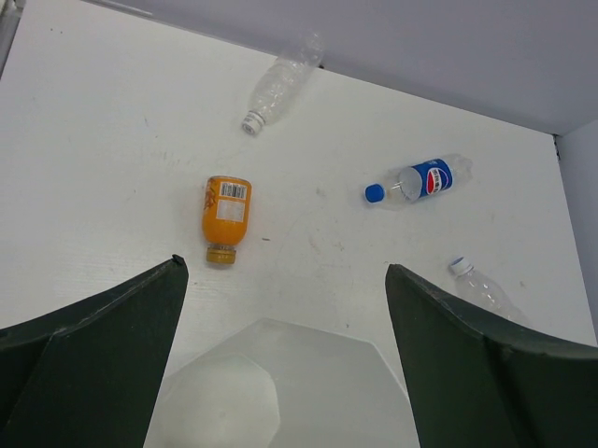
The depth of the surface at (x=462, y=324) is 8.5 centimetres.
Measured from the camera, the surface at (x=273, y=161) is 61.1 centimetres away.
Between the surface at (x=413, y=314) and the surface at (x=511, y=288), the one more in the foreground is the surface at (x=413, y=314).
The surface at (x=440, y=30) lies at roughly 62.5 centimetres from the camera.
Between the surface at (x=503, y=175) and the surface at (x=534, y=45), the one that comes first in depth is the surface at (x=534, y=45).
